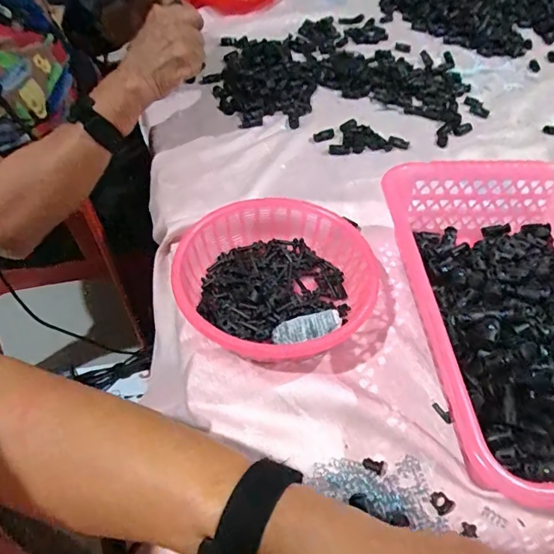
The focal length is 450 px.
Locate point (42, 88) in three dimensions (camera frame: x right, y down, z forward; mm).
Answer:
(-286, -229, 553)

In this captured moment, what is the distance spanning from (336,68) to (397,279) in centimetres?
42.4

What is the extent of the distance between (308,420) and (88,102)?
0.397 metres

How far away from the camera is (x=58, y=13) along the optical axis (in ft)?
2.108

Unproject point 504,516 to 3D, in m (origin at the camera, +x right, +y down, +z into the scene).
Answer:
(0.155, 0.163, 0.309)

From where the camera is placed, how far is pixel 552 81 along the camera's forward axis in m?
0.722

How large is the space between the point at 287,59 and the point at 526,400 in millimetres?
611

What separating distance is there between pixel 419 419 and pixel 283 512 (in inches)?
6.87

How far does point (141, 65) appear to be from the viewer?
1.650 ft

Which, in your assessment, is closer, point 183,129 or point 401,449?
point 401,449

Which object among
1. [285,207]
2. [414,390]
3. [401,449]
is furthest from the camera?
[285,207]

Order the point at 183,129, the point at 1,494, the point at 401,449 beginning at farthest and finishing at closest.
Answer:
1. the point at 183,129
2. the point at 401,449
3. the point at 1,494

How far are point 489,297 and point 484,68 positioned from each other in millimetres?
553

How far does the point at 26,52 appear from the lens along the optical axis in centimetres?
52.5

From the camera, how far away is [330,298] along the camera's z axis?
16.43 inches

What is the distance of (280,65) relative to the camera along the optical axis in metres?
0.692

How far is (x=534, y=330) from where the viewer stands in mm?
332

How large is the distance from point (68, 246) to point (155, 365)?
250 millimetres

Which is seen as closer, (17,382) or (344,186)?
(17,382)

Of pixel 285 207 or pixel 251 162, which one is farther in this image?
pixel 251 162

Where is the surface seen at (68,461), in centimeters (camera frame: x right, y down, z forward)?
(-10.9, 9.7, 23.8)

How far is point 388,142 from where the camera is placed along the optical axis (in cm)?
58.2

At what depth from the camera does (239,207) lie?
0.437 m
